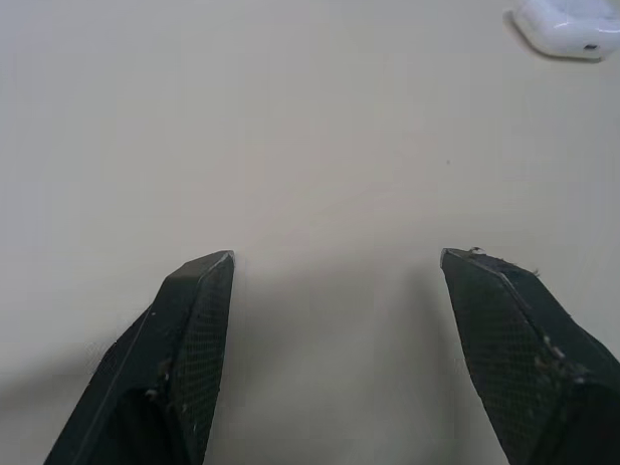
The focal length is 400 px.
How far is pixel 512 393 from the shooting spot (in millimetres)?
69

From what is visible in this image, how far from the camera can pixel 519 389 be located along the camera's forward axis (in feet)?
0.218

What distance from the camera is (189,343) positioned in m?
0.066

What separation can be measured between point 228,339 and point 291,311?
17mm

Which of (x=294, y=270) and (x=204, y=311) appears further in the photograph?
(x=294, y=270)

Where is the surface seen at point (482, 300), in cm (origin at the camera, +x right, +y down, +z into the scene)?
(3.5, 1.4, 7.9)

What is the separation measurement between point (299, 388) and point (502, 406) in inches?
1.68

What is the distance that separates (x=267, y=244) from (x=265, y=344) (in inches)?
1.09

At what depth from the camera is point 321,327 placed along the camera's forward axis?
0.329 ft

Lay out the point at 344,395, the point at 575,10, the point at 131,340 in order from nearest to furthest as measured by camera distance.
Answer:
the point at 131,340, the point at 344,395, the point at 575,10

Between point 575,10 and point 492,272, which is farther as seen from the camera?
point 575,10

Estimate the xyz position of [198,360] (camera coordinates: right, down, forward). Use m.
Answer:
(-0.020, 0.022, 0.070)

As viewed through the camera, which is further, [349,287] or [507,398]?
[349,287]

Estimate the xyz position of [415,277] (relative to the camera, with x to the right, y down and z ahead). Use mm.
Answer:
(29, 13, 111)

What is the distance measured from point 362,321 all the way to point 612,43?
0.199m

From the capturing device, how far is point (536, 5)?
0.629ft

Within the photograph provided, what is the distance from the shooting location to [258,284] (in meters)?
0.103

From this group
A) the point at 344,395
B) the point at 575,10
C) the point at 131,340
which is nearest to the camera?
the point at 131,340

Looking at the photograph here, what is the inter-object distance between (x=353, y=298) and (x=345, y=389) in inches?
0.91

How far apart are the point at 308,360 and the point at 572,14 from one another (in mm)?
205

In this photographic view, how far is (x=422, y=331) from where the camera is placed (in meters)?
0.102

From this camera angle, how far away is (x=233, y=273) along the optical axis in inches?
4.18

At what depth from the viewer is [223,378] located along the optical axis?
96mm
